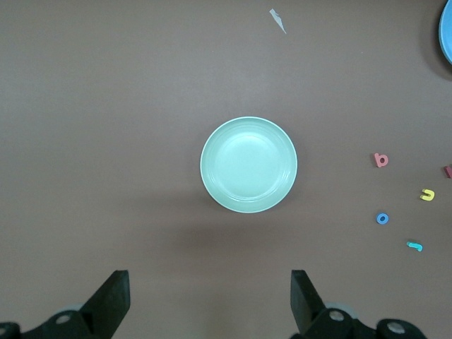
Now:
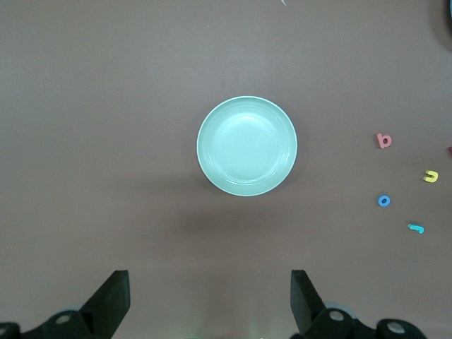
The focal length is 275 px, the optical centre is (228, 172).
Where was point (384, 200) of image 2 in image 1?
[382, 218]
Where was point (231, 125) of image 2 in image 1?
[233, 144]
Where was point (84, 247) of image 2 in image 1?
[87, 262]
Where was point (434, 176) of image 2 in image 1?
[431, 195]
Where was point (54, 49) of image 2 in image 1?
[67, 71]
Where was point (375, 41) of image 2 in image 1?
[370, 66]
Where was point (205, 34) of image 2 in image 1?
[210, 59]
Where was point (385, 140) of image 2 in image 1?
[382, 159]
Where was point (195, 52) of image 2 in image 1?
[201, 75]
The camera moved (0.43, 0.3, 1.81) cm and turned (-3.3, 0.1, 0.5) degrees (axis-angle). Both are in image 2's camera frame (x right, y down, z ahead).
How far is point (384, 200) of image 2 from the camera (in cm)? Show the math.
Same point in image 1: (382, 218)
Lens distortion: small
With the camera's turn undone = (382, 218) rotated by (3.3, -0.1, -0.5) degrees = (381, 200)
Shift in x = 381 - 384 = -3 px, too small to triangulate
Depth ~ 58.6 cm
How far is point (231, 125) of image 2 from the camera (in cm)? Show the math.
Same point in image 1: (233, 144)
Lens distortion: small
With the camera's turn undone = (233, 144) rotated by (3.3, -0.1, -0.5) degrees = (232, 128)
Shift in y = 128 - 125 = 3 px, too small to triangulate
Depth ~ 54.8 cm
